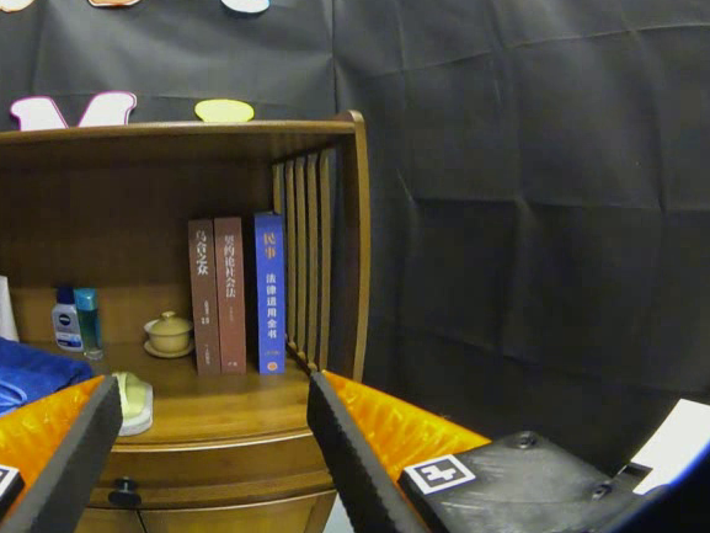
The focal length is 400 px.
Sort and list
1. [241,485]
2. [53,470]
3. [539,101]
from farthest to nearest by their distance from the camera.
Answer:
[539,101], [241,485], [53,470]

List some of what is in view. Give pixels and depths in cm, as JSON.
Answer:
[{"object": "top shelf", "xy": [110, 142], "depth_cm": 32.7}, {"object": "dark round knob", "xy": [124, 495], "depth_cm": 31.9}, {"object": "countertop", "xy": [222, 409], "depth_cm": 46.4}, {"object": "brown wooden cabinet", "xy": [208, 495], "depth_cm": 38.4}, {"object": "small lidded cup", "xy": [169, 334], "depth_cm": 57.8}]

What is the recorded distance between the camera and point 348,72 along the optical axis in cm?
116.3

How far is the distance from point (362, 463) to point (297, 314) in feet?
1.790

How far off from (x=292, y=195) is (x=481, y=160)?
19.71 inches

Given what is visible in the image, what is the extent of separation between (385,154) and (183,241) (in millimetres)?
666

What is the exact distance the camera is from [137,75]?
867 millimetres

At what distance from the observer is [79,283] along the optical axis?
578 millimetres

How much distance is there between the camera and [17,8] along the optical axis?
1.964 feet

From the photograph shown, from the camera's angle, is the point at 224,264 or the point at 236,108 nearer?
the point at 224,264

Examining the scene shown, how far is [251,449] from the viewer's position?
0.401 metres

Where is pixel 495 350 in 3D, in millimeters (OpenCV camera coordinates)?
(340, 225, 892)

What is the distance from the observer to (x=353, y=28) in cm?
110.9

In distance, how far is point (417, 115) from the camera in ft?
3.248

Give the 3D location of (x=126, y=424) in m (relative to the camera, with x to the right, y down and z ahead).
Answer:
(-0.227, 0.208, 0.358)

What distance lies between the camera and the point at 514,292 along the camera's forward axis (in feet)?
2.779

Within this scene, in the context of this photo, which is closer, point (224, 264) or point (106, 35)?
point (224, 264)

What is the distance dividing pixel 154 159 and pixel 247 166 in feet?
0.652
